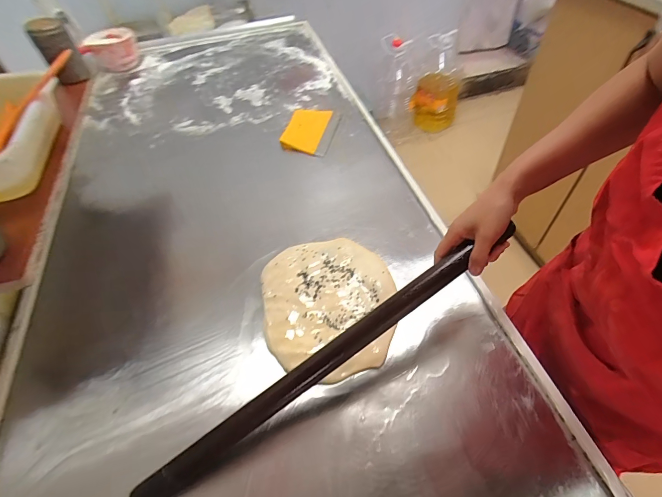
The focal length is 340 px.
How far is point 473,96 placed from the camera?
2112 millimetres

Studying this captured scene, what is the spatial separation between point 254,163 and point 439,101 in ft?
4.948

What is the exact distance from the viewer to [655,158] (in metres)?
0.225

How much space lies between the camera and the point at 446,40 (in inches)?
69.49

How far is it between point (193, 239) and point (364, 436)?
649 mm

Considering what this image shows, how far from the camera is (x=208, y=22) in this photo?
1.528 m

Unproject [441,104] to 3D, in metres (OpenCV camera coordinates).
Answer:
(0.647, -0.829, 1.968)

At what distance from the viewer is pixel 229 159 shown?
2.844 feet

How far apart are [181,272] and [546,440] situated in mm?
766

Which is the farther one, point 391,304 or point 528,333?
point 528,333

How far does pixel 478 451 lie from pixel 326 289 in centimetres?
32.7

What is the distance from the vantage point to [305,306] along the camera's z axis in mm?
566

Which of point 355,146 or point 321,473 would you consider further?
point 355,146

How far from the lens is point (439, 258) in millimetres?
454

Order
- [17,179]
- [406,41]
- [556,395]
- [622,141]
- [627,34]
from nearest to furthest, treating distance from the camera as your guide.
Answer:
1. [622,141]
2. [556,395]
3. [17,179]
4. [627,34]
5. [406,41]

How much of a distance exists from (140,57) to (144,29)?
19.78 inches

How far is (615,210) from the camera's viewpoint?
10.43 inches

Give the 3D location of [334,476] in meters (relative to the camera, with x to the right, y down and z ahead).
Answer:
(0.005, 0.293, 0.420)

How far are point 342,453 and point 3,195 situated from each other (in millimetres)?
573

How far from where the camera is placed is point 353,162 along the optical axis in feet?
2.723

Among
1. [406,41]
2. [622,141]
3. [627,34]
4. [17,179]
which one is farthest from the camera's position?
[406,41]

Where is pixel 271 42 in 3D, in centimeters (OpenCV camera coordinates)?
(-20.7, -73.4, 127.1)

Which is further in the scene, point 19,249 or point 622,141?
point 19,249
